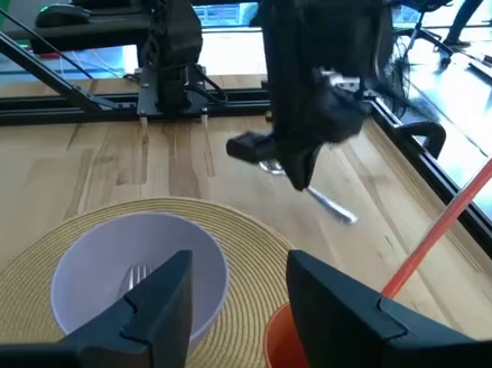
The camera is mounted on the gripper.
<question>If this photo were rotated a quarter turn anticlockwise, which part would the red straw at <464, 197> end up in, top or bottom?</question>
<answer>Top</answer>
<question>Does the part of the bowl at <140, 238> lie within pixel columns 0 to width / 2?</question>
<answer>Yes</answer>
